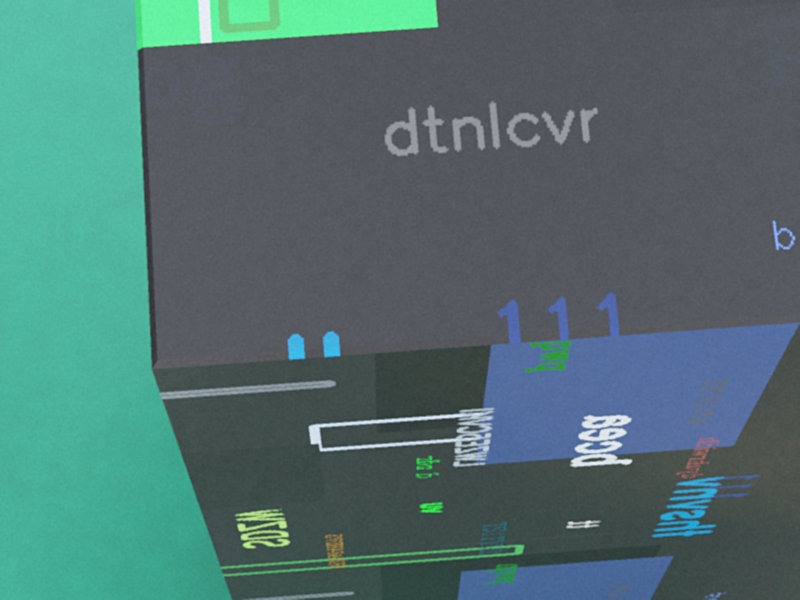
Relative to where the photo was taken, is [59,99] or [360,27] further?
[59,99]

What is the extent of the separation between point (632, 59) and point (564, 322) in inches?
1.38

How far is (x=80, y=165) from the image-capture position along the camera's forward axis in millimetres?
602

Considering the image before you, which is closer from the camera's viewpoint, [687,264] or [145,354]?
[687,264]

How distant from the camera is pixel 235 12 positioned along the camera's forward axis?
291 mm

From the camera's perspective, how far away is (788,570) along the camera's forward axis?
427 mm

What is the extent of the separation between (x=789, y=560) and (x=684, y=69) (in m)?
0.153

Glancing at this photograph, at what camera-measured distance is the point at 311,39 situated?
11.42 inches

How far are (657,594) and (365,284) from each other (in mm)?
177

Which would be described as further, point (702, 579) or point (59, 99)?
point (59, 99)

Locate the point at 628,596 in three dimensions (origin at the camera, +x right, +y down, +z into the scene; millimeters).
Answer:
(43, 55, 440)

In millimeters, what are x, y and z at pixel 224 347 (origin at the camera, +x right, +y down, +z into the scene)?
(-21, 6, 278)

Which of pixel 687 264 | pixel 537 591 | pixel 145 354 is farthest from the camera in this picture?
pixel 145 354

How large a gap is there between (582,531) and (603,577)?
0.041 meters

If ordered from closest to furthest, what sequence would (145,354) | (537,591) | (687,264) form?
(687,264) < (537,591) < (145,354)

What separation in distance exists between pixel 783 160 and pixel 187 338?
0.246ft

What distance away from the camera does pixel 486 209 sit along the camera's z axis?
0.929 feet

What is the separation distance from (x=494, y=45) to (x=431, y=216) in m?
0.024

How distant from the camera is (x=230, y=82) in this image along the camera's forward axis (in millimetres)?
288

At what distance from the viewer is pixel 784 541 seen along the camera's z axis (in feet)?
1.319

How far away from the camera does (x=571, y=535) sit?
0.384 metres

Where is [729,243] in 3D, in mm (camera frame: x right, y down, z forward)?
(39, -7, 282)

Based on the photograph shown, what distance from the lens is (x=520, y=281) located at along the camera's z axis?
0.920 ft
